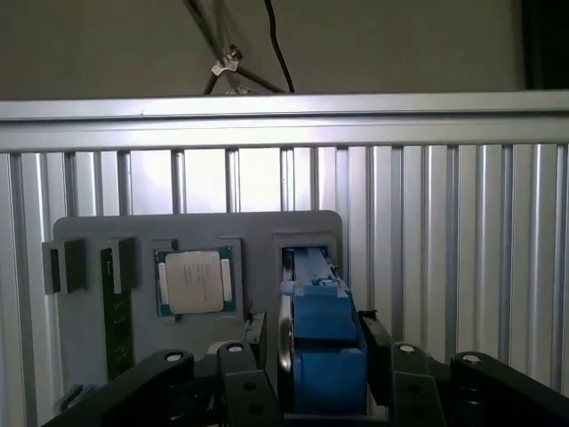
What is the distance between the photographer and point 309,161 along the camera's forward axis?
0.253 metres

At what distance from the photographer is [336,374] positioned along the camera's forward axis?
107 millimetres

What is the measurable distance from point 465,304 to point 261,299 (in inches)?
5.90

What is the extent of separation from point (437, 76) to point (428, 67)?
40 mm

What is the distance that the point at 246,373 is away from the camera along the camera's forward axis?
3.77 inches

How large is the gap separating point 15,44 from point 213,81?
2.512 feet

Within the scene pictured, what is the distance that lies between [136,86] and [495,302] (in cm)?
109.6

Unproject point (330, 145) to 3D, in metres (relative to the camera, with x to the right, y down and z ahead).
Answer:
(0.033, -0.053, 0.254)

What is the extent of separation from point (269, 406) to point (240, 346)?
3.7 centimetres

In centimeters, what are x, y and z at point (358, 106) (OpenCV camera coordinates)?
(5.3, -8.0, 25.1)

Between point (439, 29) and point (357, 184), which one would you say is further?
point (439, 29)

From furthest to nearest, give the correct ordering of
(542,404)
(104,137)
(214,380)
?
(104,137), (214,380), (542,404)

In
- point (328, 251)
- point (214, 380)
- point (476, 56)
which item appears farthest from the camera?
point (476, 56)

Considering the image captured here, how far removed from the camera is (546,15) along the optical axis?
0.953 metres

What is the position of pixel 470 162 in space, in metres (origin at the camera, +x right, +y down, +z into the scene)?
(0.136, -0.041, 0.255)

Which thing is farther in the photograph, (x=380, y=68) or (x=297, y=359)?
(x=380, y=68)

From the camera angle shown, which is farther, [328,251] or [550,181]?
[550,181]

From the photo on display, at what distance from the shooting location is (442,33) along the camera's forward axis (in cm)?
104.8

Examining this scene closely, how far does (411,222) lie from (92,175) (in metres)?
0.234

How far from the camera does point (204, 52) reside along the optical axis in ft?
3.441

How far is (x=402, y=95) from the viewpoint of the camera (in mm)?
250

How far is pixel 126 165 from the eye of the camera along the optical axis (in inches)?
10.03

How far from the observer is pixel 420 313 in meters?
0.258
